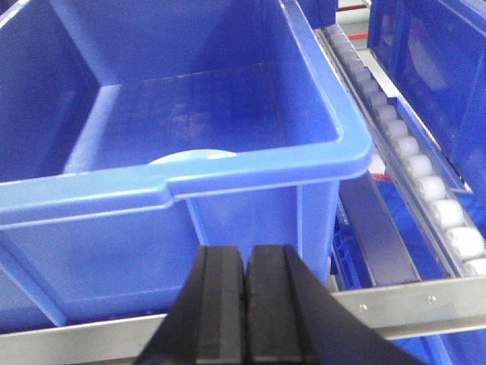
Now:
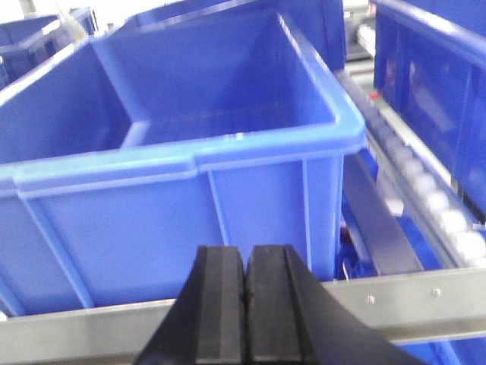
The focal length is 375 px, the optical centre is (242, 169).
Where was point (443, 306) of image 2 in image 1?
[437, 309]
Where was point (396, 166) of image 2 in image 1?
[390, 141]
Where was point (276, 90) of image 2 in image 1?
[261, 48]
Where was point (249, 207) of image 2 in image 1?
[235, 229]
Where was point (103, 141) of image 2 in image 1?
[69, 108]
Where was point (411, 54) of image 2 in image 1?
[414, 14]
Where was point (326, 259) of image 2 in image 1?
[319, 270]
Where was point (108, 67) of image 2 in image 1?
[67, 22]
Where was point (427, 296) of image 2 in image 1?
[422, 301]
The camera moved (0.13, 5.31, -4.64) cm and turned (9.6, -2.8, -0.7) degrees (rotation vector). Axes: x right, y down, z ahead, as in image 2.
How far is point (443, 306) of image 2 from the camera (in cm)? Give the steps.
In image 1: (437, 309)
Lens distortion: small
Corrected for the turn = (437, 309) rotated by (-9.6, 2.8, 0.7) degrees = (477, 394)
Parallax in y = 394 - 306 = 88 px
Pixels from centre = 394 - 169 = 225 px
Depth = (focal length * move down - pixels from centre * move ahead) / parallax = (375 * 5.31 - 225 * (-4.64)) / 88 = (1991.25 - (-1044)) / 88 = 3035.25 / 88 = 34.5 cm
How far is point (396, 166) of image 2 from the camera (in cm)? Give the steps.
In image 1: (390, 141)
Lens distortion: small
Corrected for the turn = (390, 141) rotated by (-9.6, 2.8, 0.7) degrees = (412, 206)
Parallax in y = 206 - 166 = 40 px
Pixels from centre = 206 - 169 = 37 px
Depth = (focal length * move down - pixels from centre * move ahead) / parallax = (375 * 5.31 - 37 * (-4.64)) / 40 = (1991.25 - (-171.68)) / 40 = 2162.93 / 40 = 54.1 cm
